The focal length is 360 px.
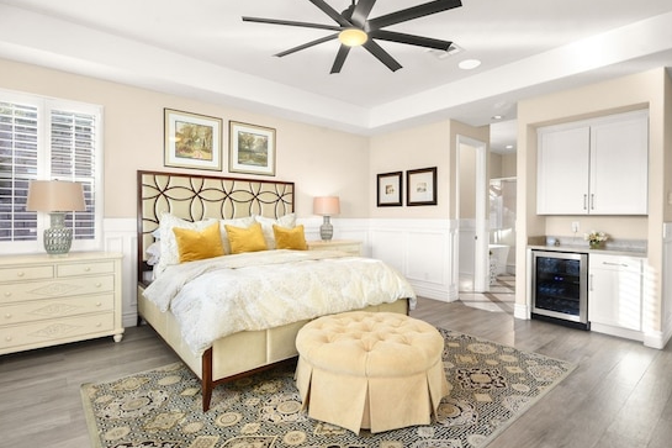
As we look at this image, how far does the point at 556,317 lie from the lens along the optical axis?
405cm

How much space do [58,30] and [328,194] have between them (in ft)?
12.0

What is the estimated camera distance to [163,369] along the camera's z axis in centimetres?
297

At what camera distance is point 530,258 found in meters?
4.26

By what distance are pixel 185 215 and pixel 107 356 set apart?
1693mm

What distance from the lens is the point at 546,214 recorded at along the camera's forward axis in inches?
173

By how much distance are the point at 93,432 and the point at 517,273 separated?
428 cm

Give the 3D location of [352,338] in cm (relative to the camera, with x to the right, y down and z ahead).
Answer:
(10, 71, 228)

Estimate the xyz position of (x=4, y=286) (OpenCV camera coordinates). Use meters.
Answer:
(-2.68, 0.51, 3.09)

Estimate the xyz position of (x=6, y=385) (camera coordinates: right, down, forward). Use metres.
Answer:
(-2.36, 1.16, 2.76)

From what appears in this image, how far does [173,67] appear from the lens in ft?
12.9

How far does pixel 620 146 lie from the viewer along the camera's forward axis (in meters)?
3.81

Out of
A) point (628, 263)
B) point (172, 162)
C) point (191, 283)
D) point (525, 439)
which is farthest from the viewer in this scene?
point (172, 162)

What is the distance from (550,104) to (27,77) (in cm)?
539

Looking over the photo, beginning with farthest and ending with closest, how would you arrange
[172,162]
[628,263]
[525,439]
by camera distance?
[172,162], [628,263], [525,439]

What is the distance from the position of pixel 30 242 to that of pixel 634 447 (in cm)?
490

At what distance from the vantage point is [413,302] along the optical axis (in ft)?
11.4

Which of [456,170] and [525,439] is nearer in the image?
[525,439]

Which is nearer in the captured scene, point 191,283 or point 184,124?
point 191,283

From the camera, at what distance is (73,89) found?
3.78 m

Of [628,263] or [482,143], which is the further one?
[482,143]

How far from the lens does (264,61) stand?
4.09 metres

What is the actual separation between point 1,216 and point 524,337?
5.11 metres
